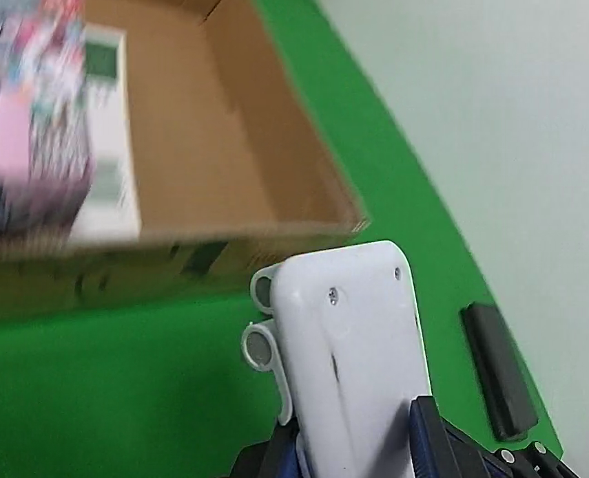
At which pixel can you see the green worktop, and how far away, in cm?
(18, 373), 14.3 cm

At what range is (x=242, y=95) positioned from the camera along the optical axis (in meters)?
0.295

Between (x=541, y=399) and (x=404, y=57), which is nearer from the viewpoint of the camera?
(x=541, y=399)

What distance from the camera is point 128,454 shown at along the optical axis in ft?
0.503

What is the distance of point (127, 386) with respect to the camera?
17.2 cm

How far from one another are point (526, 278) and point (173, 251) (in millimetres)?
523

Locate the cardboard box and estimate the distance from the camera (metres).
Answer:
[238,112], 0.298 metres

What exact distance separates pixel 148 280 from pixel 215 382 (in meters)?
0.062

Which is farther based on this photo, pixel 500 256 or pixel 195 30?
pixel 500 256

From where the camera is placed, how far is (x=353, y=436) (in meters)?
0.098

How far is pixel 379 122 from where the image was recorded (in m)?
0.565

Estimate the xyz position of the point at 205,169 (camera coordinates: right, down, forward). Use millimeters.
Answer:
(-58, -46, 268)

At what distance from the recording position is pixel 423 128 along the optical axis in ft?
2.096

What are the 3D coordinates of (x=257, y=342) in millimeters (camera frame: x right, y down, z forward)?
(-9, 25, 101)

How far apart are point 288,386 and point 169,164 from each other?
192 mm

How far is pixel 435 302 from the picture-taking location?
39.2 cm

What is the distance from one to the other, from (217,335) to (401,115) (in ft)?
1.828

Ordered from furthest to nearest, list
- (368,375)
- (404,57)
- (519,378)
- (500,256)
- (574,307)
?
1. (404,57)
2. (500,256)
3. (574,307)
4. (519,378)
5. (368,375)

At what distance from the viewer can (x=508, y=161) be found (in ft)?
1.793
